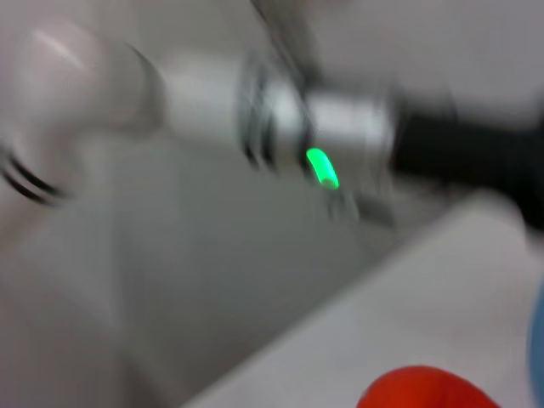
Between the spot at pixel column 482, row 382 and the spot at pixel column 450, row 148, the one closer to the camera is the spot at pixel column 450, row 148.
From the lens, the spot at pixel column 358, row 78 is about 812 mm away.
In the real scene, the spot at pixel column 358, row 78 and the spot at pixel column 482, row 382 are separated by 494 mm, point to point.
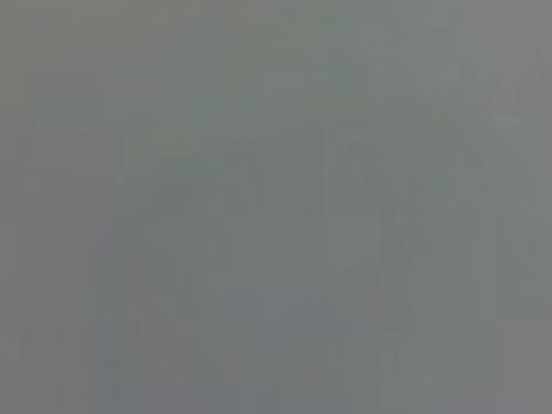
From the lens, the spot at pixel column 377, row 36 is about 440 mm away.
In the real scene, the spot at pixel column 525, row 329 and the spot at pixel column 475, row 55 are separated by 122 mm, point to point.
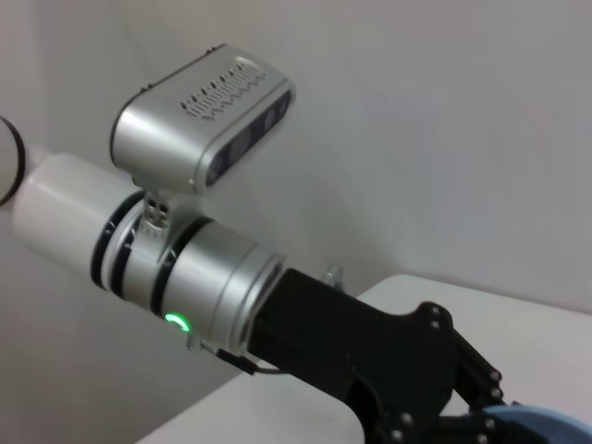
From the lens, the spot at pixel column 341, row 326 is about 300 mm away.
In the real scene, the spot at pixel column 437, row 278 and the spot at pixel column 341, row 326 are separated by 484 mm, point to point.
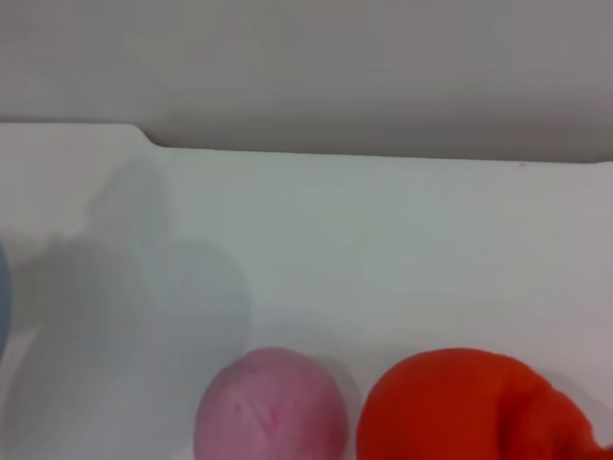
From the lens, the spot at pixel column 208, row 374 is about 351 mm away.
In the real scene, the spot at pixel column 439, row 343 and the spot at pixel column 208, row 374 are separated by 138 mm, point to point.
